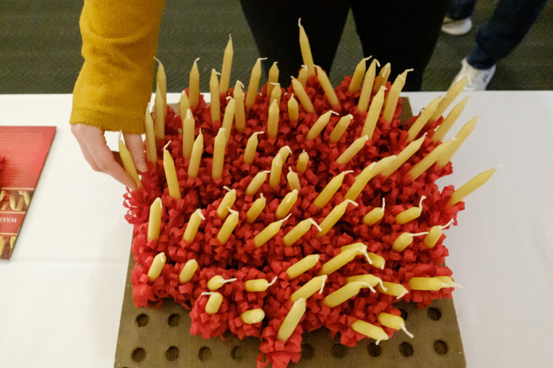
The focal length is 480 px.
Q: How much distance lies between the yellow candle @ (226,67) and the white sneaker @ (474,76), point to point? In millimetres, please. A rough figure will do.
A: ~1101 mm
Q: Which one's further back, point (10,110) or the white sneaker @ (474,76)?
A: The white sneaker @ (474,76)
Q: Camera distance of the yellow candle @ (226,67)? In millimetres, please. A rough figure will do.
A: ~743 mm
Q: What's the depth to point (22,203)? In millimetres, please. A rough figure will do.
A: ~840 mm
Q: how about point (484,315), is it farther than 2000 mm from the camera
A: Nope
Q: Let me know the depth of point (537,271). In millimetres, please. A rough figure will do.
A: ~780 mm
